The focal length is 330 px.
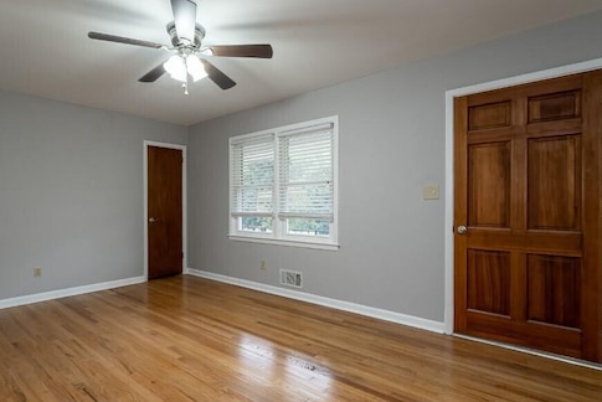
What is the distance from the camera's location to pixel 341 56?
313 cm

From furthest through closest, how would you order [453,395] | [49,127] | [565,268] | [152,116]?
[152,116] → [49,127] → [565,268] → [453,395]

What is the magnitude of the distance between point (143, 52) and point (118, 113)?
2229mm

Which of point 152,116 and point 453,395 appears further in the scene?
point 152,116

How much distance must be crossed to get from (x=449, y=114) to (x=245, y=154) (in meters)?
2.77

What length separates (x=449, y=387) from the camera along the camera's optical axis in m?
2.24

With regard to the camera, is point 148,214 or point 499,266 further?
point 148,214

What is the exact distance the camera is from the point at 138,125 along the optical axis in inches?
192

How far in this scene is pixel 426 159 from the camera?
3.29 metres

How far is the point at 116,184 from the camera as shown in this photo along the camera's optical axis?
462 centimetres

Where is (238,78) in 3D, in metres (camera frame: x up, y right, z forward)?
(1.31, -0.68, 3.55)

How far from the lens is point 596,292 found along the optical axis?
2577 mm

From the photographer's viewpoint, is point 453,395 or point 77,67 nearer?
point 453,395

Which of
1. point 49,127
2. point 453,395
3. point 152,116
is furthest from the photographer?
point 152,116

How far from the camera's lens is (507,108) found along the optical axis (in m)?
2.94

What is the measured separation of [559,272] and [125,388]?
10.6 ft

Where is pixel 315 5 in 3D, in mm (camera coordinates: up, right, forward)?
(1337, 89, 2313)

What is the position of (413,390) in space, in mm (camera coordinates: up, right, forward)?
(-1205, 704, 2185)

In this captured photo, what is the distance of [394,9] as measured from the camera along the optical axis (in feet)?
7.88

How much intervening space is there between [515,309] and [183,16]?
130 inches

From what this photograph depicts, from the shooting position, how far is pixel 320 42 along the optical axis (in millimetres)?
2837

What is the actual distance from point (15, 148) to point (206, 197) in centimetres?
253

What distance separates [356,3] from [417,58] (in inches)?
47.5
